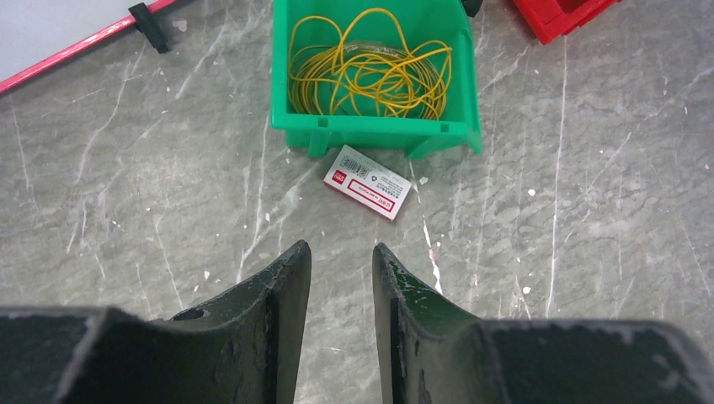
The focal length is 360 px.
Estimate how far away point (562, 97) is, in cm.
38.1
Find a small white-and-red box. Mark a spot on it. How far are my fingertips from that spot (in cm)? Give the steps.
Where the fingertips would meet: pixel (341, 247), depth: about 14.9 cm
Small white-and-red box: pixel (358, 177), depth: about 31.2 cm
Ahead = object depth - fingertip depth = 31.2 - 14.9 = 16.3 cm
Right of the fingertips: about 0.8 cm
Down from the fingertips: about -4.1 cm
Total distance = sqrt(ahead^2 + right^2 + down^2) = sqrt(16.3^2 + 0.8^2 + (-4.1)^2) = 16.8 cm
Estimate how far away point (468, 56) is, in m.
0.335
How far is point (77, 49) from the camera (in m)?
0.283
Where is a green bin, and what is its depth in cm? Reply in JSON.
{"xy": [432, 18], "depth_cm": 30.6}
